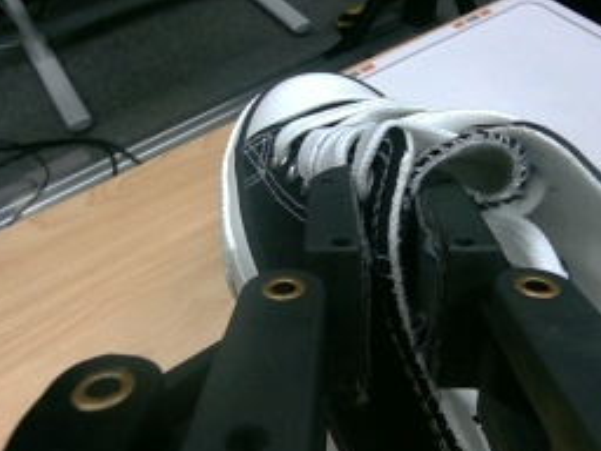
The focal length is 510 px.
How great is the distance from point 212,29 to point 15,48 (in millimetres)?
655

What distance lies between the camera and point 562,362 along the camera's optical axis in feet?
0.193

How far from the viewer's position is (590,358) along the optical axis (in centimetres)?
5.9

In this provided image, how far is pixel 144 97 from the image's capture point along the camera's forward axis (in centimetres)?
162.1

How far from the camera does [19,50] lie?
1783 mm

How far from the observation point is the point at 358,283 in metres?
0.086

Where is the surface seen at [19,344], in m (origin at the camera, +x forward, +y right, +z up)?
(0.418, -0.218, -0.093)

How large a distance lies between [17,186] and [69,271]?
1.125 metres

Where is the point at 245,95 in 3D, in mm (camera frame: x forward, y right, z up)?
(1603, -166, 404)

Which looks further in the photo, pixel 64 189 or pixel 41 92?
pixel 41 92

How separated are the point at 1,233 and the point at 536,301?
514 mm

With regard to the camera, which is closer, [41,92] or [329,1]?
[41,92]

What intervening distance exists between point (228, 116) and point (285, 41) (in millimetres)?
403

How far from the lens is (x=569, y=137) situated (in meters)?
0.289

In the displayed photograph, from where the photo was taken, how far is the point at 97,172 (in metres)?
1.436

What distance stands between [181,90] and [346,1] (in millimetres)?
721

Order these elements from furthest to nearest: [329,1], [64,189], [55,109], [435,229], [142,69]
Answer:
[329,1], [142,69], [55,109], [64,189], [435,229]

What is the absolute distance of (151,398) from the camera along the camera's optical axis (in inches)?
2.47

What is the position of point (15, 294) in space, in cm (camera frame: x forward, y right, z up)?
(44.5, -23.5, -5.8)

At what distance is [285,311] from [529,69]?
0.319m

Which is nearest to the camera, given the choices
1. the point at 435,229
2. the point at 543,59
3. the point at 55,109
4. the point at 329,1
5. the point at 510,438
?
the point at 510,438

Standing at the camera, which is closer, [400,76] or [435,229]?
[435,229]

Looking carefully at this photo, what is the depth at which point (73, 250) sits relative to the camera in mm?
469
